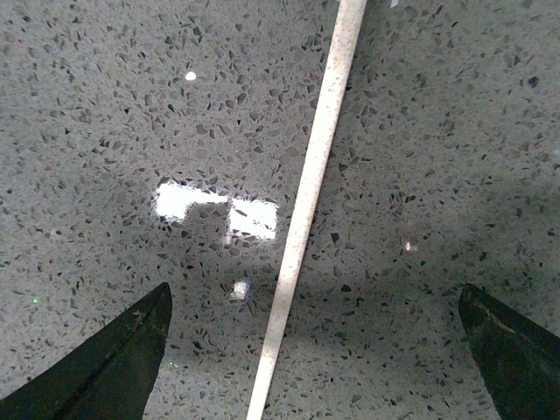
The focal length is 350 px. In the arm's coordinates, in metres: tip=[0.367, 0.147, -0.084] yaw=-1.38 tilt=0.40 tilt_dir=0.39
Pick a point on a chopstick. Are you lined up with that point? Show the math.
Chopstick: at (306, 210)
Going straight down, the gripper lands at: (307, 281)
Error right in the picture ~ -0.001 m
Error up in the picture ~ 0.023 m
Picture right, in the arm's axes = (cos(yaw), sin(yaw)) = (cos(-1.38), sin(-1.38)) = (0.190, -0.982)
Picture up, in the arm's axes = (-sin(yaw), cos(yaw)) = (0.982, 0.190)
Move = error right * picture right + error up * picture up = -0.001 * (0.190, -0.982) + 0.023 * (0.982, 0.190) = (0.022, 0.005) m
Goal = tip + move = (0.367, 0.147) + (0.022, 0.005) = (0.389, 0.152) m
Distance to move = sqrt(0.022**2 + 0.005**2) = 0.023 m
Lined up (within 0.02 m)? 0.023 >= 0.02, so no
